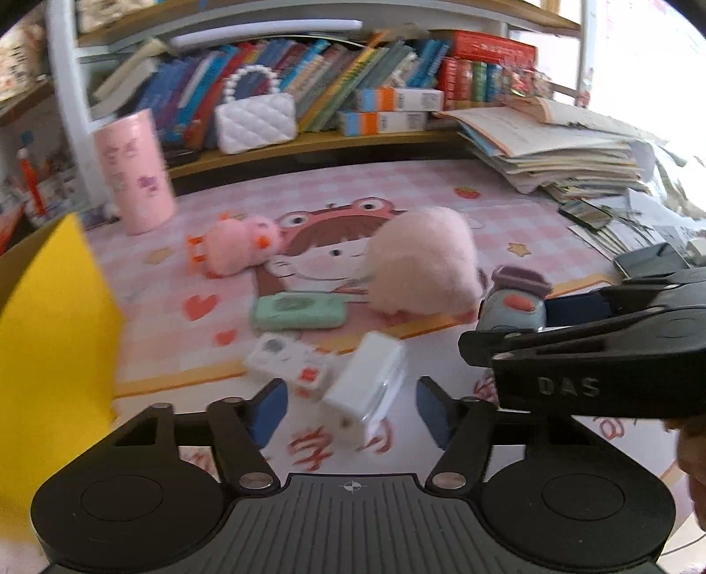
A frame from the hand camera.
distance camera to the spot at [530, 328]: 14.5 centimeters
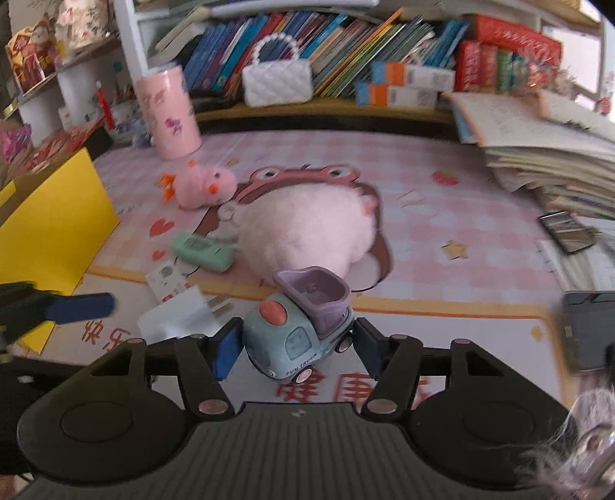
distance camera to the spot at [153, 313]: 17.1 centimeters
